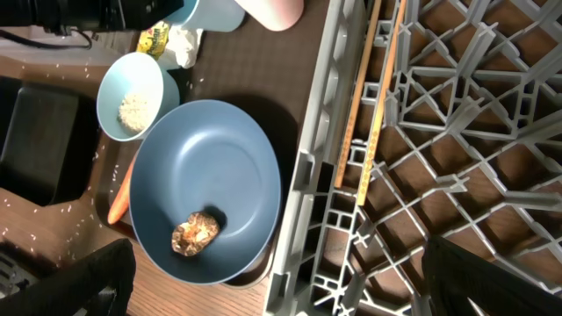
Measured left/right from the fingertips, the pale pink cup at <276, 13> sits 4 millimetres left.
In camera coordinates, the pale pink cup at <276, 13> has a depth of 307 millimetres.
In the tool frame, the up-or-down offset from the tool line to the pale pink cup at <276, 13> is 84 millimetres up.
